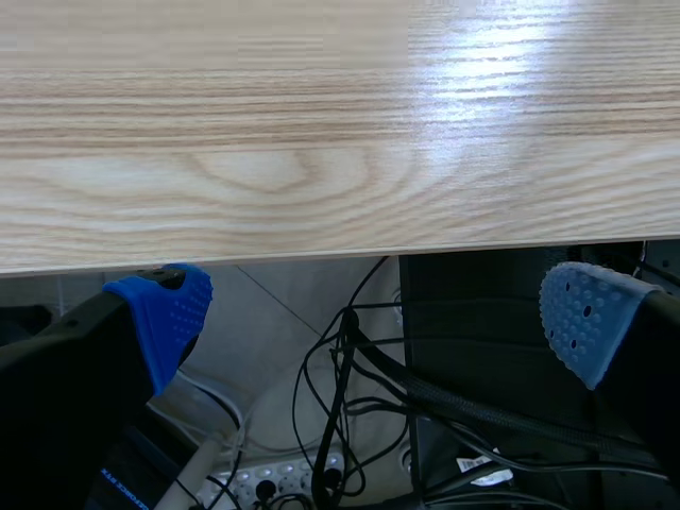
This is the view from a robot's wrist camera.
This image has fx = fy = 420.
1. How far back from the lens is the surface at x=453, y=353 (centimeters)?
Its depth is about 36 cm.
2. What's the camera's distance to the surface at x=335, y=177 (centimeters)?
Estimated at 14 cm.
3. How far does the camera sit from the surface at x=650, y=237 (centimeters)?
Looks like 15 cm.
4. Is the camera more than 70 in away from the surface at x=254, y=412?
no
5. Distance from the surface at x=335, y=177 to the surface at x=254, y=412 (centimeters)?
It comes to 79 cm.
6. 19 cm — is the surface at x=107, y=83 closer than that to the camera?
yes
